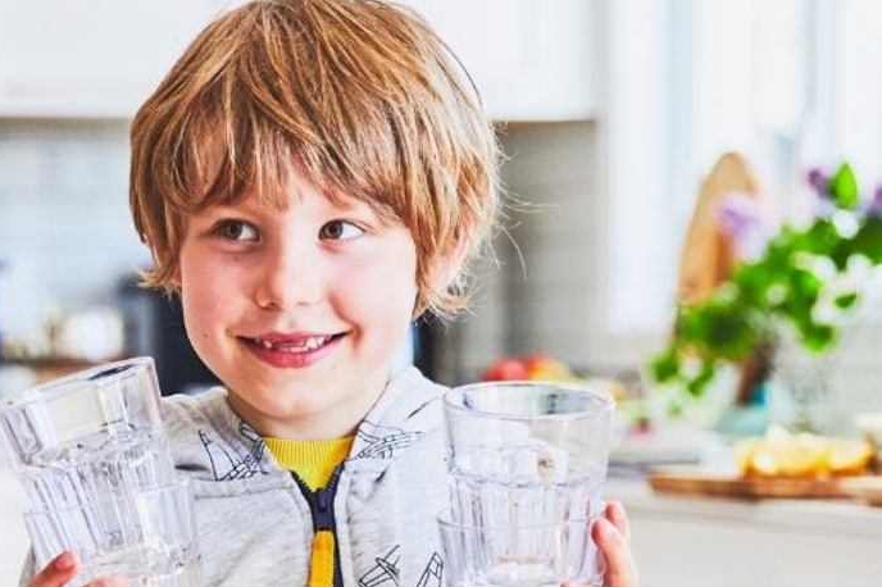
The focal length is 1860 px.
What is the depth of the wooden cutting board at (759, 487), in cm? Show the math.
Opposite edges: (647, 481), (846, 491)
True span: about 20.9 cm
Apparent span = sqrt((846 - 647)^2 + (491 - 481)^2) = 199 px
Depth = focal length * true span / apparent span = 1860 * 20.9 / 199 = 195.3 cm
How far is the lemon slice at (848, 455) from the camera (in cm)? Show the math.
Opposite edges: (827, 457), (874, 457)
True span: about 5.0 cm
Apparent span = 874 - 827 = 47 px
Depth = focal length * true span / apparent span = 1860 * 5.0 / 47 = 197.9 cm
